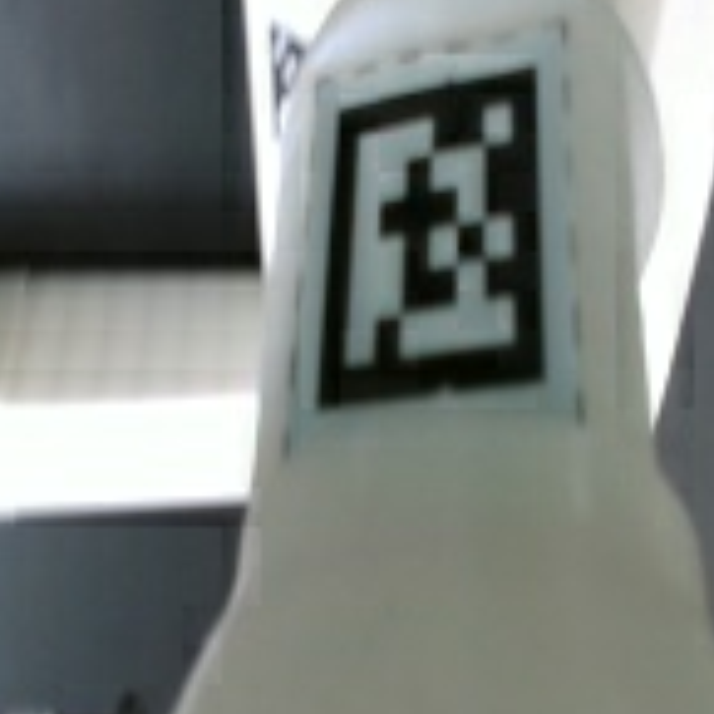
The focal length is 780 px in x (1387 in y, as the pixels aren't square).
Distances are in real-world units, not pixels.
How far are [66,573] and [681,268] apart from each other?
201 millimetres

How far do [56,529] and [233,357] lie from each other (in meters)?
0.087

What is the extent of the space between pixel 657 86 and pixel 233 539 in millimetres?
160

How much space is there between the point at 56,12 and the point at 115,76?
0.015m

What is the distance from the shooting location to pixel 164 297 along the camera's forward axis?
216mm

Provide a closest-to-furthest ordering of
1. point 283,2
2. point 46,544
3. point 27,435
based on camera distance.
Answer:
point 283,2, point 27,435, point 46,544

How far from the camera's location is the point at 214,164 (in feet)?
0.678

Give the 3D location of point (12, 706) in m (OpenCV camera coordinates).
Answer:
(-0.126, 0.072, 0.291)

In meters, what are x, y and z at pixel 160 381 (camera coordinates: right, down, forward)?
(-0.051, 0.004, 0.204)

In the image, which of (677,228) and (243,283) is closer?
(677,228)

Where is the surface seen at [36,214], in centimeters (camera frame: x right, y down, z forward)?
(-8.4, -2.1, 20.9)

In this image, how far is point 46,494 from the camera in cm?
20.9

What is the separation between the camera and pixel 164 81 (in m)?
0.197

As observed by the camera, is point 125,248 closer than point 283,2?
No

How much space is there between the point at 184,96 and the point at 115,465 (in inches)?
2.25

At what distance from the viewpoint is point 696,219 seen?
184 millimetres

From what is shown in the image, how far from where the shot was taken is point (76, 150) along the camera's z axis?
0.202 meters

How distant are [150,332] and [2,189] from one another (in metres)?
0.042

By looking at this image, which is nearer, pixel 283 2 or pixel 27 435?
pixel 283 2

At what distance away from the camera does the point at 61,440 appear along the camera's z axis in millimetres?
202

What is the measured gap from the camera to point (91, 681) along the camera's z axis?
11.38 inches

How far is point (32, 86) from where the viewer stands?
0.195m

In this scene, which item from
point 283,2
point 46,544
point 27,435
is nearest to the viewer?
point 283,2
